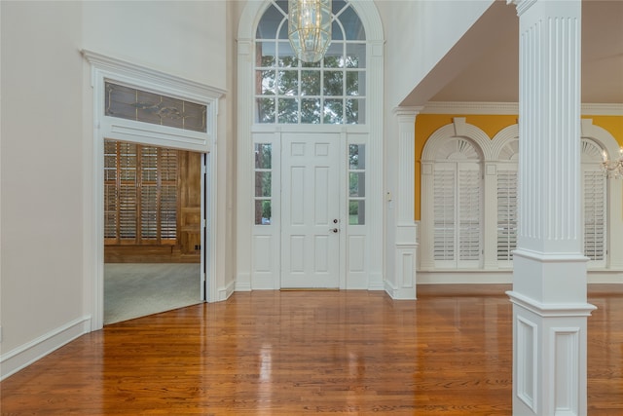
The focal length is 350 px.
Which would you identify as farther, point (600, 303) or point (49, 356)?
point (600, 303)

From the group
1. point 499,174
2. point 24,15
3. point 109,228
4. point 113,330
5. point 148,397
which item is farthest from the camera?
point 109,228

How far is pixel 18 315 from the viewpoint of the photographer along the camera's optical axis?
286 centimetres

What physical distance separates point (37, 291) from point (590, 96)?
24.2 ft

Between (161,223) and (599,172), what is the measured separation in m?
8.35

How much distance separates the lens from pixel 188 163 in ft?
25.8

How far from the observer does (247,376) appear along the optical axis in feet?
8.89

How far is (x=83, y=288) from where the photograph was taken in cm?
359

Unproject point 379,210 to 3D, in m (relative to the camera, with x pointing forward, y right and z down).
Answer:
(5.39, 1.03, 0.04)

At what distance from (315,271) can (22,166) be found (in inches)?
147

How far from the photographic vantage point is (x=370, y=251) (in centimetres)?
543

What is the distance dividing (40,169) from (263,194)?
9.32ft

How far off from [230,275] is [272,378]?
2.59 meters

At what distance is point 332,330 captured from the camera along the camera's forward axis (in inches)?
145

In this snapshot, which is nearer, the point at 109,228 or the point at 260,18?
the point at 260,18

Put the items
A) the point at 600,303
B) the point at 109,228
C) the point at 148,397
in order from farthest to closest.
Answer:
the point at 109,228 → the point at 600,303 → the point at 148,397

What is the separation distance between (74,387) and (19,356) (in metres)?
0.70

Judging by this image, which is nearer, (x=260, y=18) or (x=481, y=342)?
(x=481, y=342)

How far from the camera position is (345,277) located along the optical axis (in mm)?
5418

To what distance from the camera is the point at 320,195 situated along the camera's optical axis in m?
5.40

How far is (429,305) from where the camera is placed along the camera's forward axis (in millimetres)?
4598

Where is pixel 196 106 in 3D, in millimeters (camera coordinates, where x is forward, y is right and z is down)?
(4555, -1482, -1301)

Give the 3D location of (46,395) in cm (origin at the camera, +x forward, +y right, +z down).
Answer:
(246, -184, 130)
